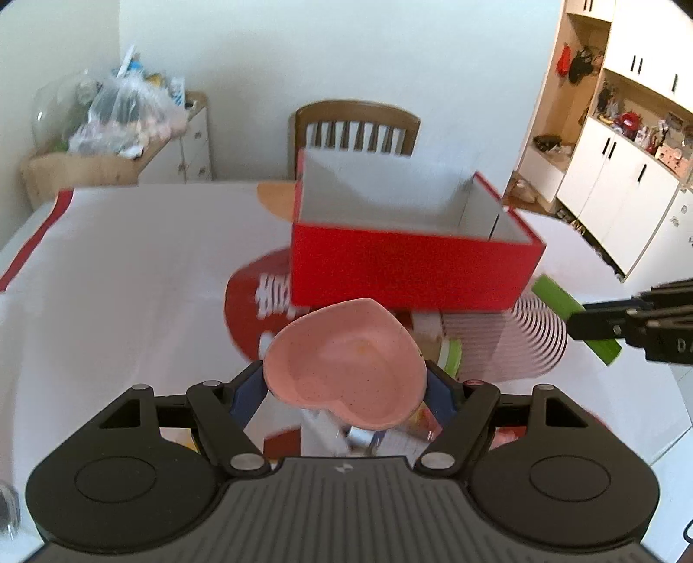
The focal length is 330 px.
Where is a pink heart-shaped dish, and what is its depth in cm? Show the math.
Pixel: (346, 364)
Edges: (276, 335), (426, 383)
Span in pixels = sqrt((426 - 276)^2 + (383 - 335)^2) = 157 px
Real span ≈ 6.9 cm
Depth = focal length * real span / span in pixels = 330 * 6.9 / 157 = 14.5 cm
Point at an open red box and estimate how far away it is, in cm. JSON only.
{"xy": [407, 269], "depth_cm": 31.4}
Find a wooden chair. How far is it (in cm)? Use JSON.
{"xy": [355, 126], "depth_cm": 107.8}
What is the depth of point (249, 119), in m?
1.009
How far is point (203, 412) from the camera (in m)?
0.078
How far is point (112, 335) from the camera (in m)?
0.294
